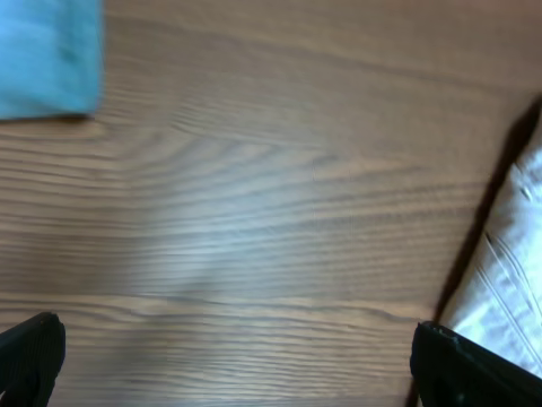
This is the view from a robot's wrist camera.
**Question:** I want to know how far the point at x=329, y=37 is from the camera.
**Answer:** 0.328 meters

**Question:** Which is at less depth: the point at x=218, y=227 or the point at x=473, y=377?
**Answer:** the point at x=473, y=377

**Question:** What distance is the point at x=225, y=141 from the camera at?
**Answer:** 0.285 meters

